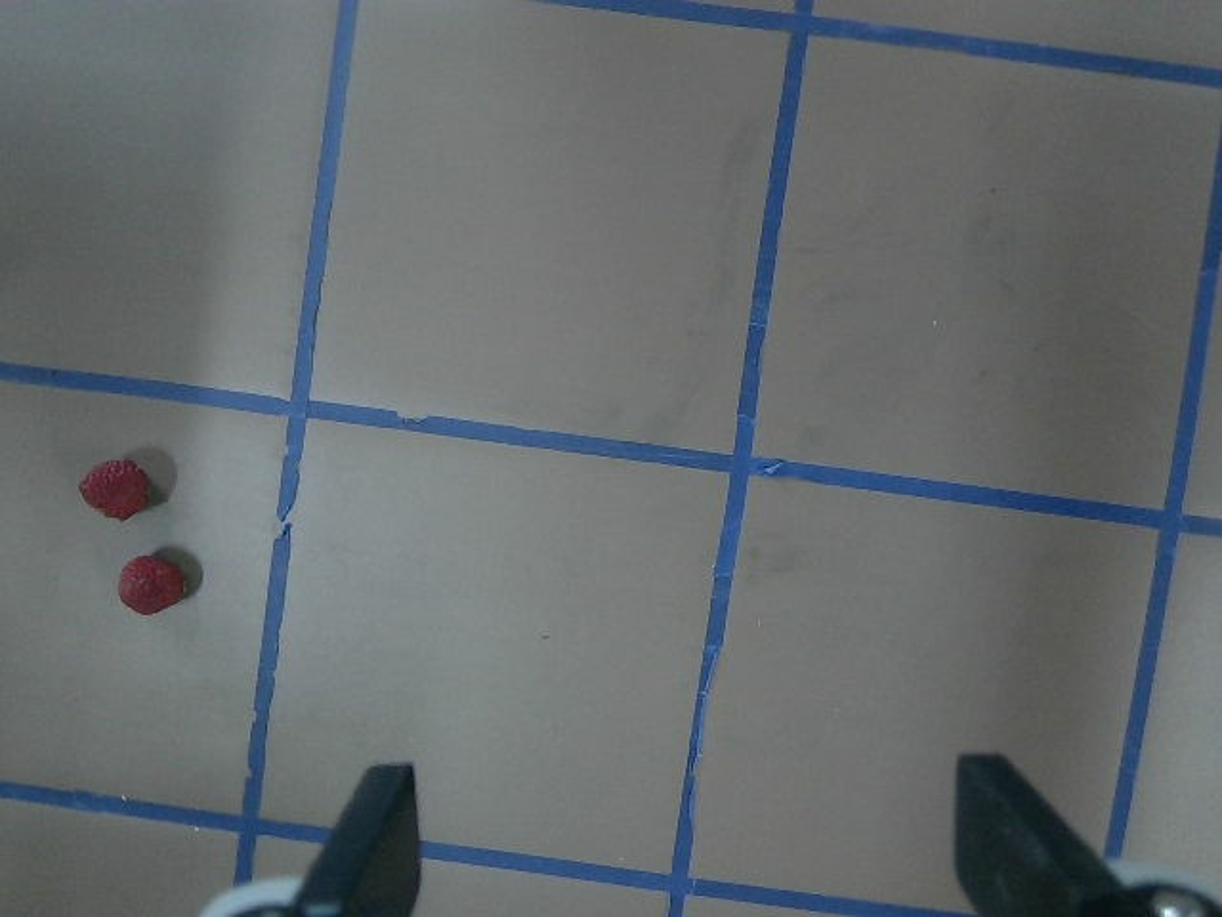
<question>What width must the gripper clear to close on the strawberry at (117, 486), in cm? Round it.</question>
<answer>3</answer>
